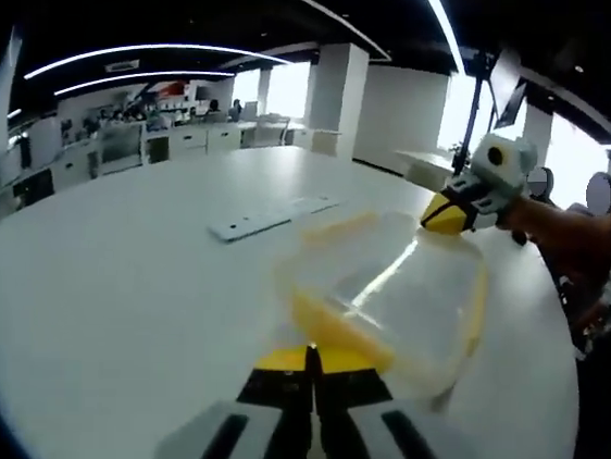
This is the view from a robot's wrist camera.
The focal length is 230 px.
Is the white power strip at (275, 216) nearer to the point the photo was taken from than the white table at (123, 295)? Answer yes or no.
no
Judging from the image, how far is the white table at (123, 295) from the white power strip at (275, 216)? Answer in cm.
about 26.2 cm
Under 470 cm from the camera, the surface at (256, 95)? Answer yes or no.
no
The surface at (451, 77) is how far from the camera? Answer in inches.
about 129.6 in
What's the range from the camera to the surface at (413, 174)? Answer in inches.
about 87.8 in
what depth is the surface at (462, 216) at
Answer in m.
about 0.195 m
